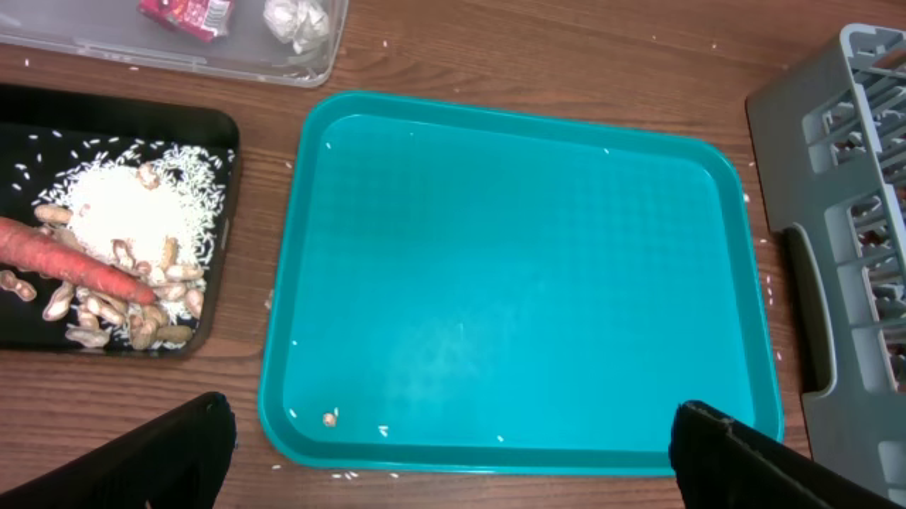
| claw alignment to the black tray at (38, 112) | left: 0.314 meters, up: 0.018 meters |
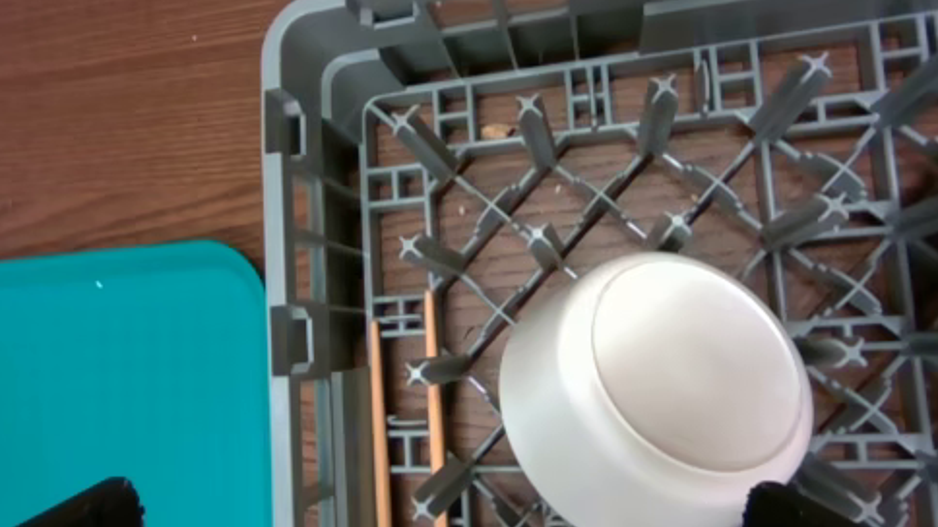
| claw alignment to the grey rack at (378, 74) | left: 0.033 meters, up: 0.035 meters |
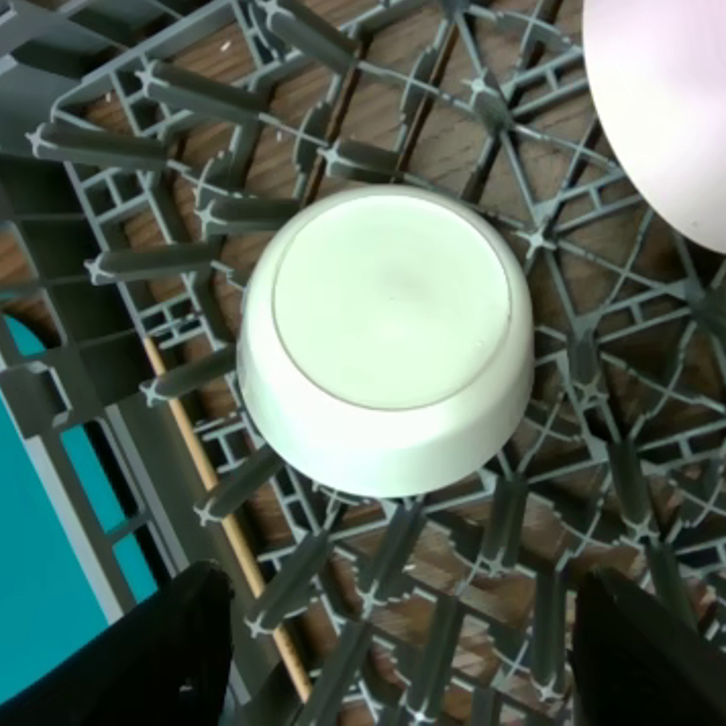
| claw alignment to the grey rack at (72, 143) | left: 0.131 meters, up: 0.039 meters |
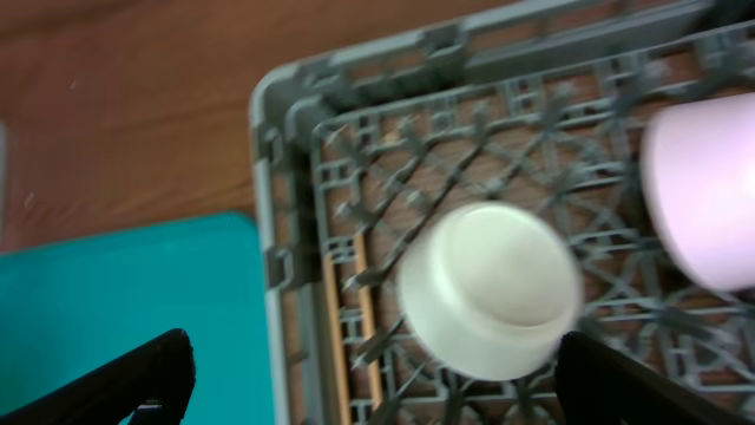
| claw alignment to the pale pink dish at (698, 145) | right: 0.171 meters, up: 0.019 meters |
